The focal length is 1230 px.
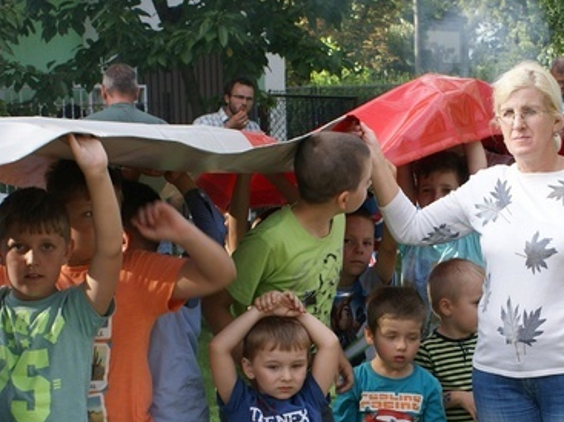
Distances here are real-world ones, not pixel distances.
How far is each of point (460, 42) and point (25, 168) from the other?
40211mm

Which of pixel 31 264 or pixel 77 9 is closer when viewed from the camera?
pixel 31 264

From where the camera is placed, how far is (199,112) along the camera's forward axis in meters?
12.6

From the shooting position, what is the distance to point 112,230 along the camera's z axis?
3297 mm

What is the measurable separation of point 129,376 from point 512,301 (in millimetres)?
1186

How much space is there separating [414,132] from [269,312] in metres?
1.17

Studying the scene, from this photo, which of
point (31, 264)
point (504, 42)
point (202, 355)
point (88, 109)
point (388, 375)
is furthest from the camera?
point (504, 42)

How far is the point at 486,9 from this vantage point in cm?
4074

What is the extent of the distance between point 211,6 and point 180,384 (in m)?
8.21

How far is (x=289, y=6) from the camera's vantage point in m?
12.1

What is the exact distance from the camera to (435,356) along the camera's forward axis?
4606 millimetres

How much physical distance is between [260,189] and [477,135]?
37.7 inches

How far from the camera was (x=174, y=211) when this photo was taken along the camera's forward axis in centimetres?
355

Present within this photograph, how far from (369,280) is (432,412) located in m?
0.73

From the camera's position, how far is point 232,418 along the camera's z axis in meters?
3.84

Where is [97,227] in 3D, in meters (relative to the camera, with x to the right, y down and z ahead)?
(-0.49, 0.04, 3.29)

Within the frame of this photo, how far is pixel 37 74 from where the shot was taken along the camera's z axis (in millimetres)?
11983

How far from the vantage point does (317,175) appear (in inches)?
150

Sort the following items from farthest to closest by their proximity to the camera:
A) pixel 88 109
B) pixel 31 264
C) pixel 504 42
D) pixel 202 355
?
pixel 504 42 → pixel 88 109 → pixel 202 355 → pixel 31 264

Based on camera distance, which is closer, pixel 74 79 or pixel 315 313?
pixel 315 313

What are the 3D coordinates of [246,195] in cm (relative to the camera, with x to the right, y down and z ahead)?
(-12, -5, 414)

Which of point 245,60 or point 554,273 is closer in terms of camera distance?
point 554,273

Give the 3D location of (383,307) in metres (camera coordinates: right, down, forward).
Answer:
(0.36, 0.34, 4.31)
